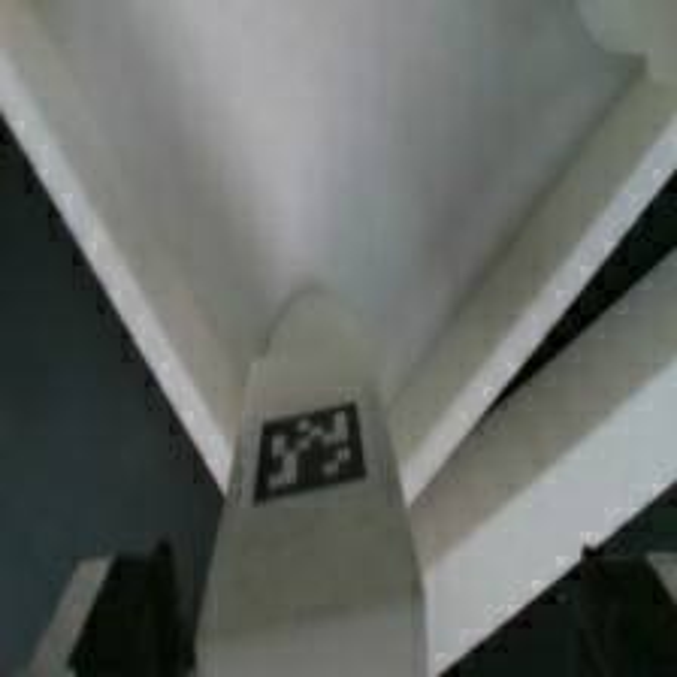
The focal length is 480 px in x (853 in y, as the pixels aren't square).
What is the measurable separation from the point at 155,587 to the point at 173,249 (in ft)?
0.27

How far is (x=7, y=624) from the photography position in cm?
16.7

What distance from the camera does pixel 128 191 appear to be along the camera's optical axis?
0.14 meters

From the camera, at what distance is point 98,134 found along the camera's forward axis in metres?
0.14

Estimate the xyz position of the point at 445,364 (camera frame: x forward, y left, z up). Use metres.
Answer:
(0.144, -0.031, -0.005)

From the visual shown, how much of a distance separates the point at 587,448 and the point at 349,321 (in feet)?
0.23

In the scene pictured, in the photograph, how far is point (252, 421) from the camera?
105 mm

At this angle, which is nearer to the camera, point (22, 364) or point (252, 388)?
point (252, 388)

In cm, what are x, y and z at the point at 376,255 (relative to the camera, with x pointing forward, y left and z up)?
(14.8, -1.0, 1.4)

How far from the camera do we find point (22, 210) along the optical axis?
143mm

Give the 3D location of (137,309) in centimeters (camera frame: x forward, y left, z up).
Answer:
(12.1, 5.2, 0.3)

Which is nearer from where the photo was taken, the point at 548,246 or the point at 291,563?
the point at 291,563

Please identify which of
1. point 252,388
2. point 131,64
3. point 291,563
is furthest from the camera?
point 131,64

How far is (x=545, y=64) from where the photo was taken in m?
0.14

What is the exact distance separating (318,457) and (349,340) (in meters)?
0.06

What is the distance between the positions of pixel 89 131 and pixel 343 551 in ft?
0.34

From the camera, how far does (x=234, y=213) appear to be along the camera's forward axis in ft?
0.47

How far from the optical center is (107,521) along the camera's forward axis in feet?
0.53

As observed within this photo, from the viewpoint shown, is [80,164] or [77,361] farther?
[77,361]

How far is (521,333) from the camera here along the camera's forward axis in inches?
5.00

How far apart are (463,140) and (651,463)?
0.07 m

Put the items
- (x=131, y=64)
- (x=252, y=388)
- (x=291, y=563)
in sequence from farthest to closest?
(x=131, y=64), (x=252, y=388), (x=291, y=563)
